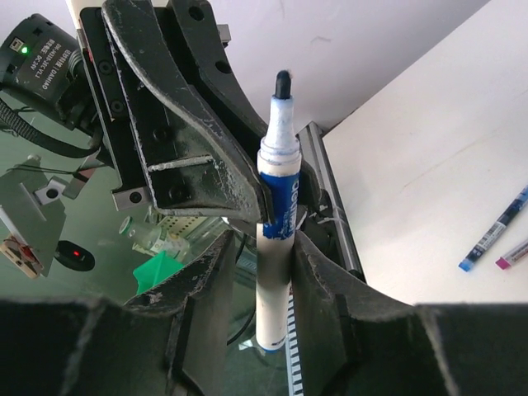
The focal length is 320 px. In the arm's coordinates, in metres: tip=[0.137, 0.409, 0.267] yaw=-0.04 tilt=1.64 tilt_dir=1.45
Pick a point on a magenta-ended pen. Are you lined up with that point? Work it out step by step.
Magenta-ended pen: at (508, 259)
Going straight down, the gripper lands at: (262, 234)
Offset right in the picture ≈ 0.058 m
Offset up in the picture ≈ 0.070 m (measured parallel to the ground, though from here the point appears below the landing spot)
Picture right, in the arm's axes = (cos(yaw), sin(yaw)) = (cos(-0.04), sin(-0.04)) = (0.999, -0.040)
Picture up, in the arm's axes = (-sin(yaw), cos(yaw)) = (0.040, 0.999)
Move = offset right × picture right + offset up × picture up = 0.058 × (0.999, -0.040) + 0.070 × (0.040, 0.999) = (0.061, 0.068) m
New position = tip + move = (0.137, 0.409) + (0.061, 0.068) = (0.198, 0.477) m
Length of the move = √(0.061² + 0.068²) = 0.091 m
Lined up (within 0.02 m)? 0.091 ≥ 0.02, so no
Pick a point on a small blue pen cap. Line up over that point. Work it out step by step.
Small blue pen cap: at (466, 264)
Going straight down, the gripper lands at: (262, 234)
Offset right in the picture ≈ 0.025 m
Offset up in the picture ≈ 0.081 m (measured parallel to the ground, though from here the point appears below the landing spot)
Picture right, in the arm's axes = (cos(yaw), sin(yaw)) = (cos(-0.04), sin(-0.04)) = (0.999, -0.040)
Picture up, in the arm's axes = (-sin(yaw), cos(yaw)) = (0.040, 0.999)
Move = offset right × picture right + offset up × picture up = 0.025 × (0.999, -0.040) + 0.081 × (0.040, 0.999) = (0.028, 0.080) m
New position = tip + move = (0.137, 0.409) + (0.028, 0.080) = (0.165, 0.489) m
Length of the move = √(0.028² + 0.080²) = 0.085 m
Lined up before the move (within 0.02 m)? 0.085 ≥ 0.02, so no
